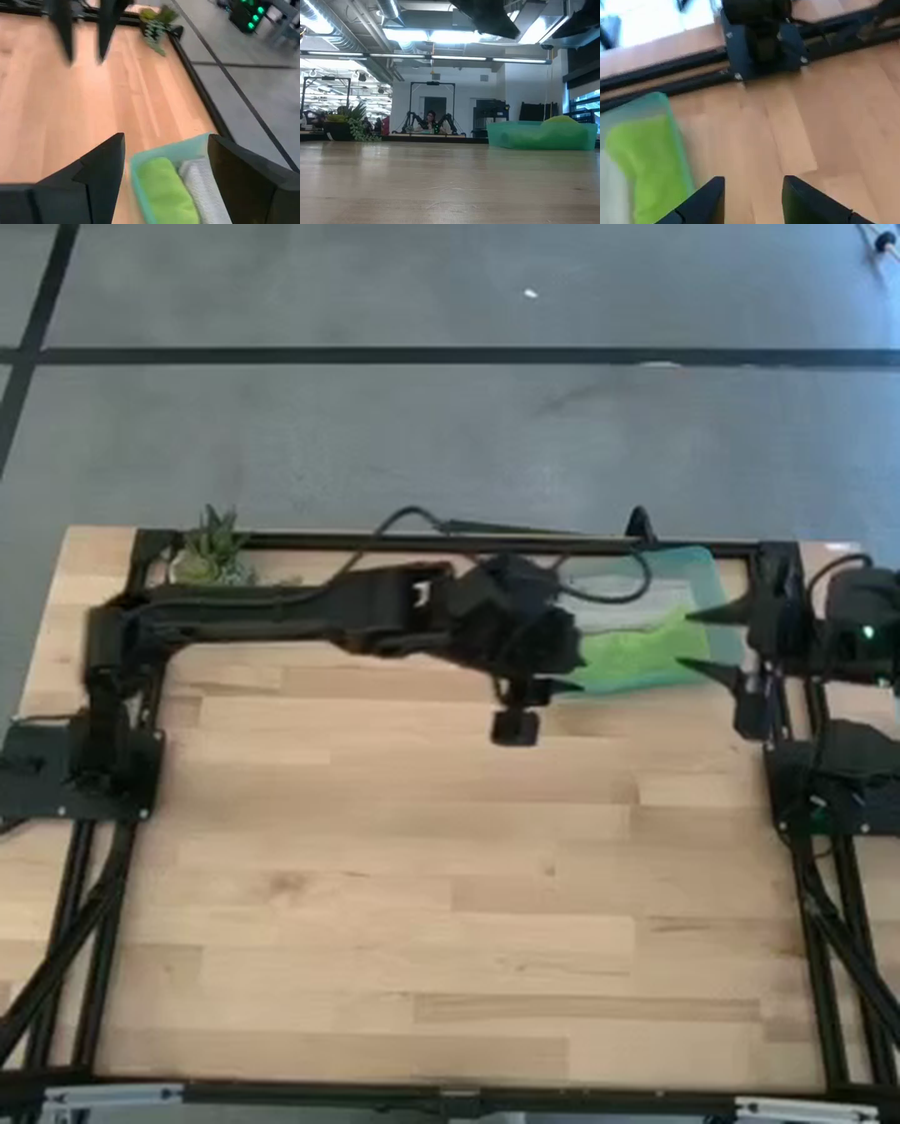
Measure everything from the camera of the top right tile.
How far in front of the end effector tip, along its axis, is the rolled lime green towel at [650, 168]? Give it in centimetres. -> 20.5 cm
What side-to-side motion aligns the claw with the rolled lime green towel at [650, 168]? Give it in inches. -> left: 4.2 in
